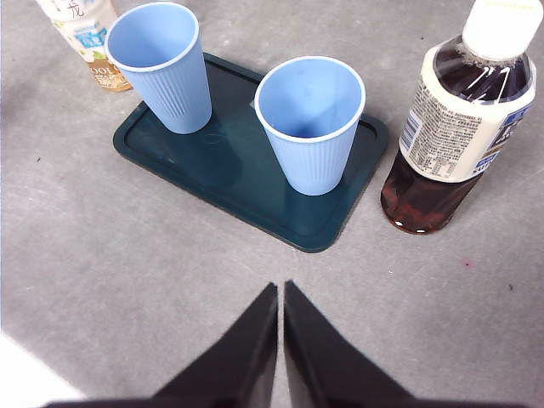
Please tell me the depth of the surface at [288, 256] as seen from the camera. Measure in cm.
Roughly 35.2 centimetres.
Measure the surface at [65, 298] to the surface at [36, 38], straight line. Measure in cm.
Roughly 37.9 centimetres.
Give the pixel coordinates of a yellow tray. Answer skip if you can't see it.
skip
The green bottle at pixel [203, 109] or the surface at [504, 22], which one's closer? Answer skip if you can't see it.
skip
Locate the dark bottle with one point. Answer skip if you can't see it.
[459, 118]
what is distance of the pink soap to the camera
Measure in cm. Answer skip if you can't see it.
skip
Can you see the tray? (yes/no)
Yes.
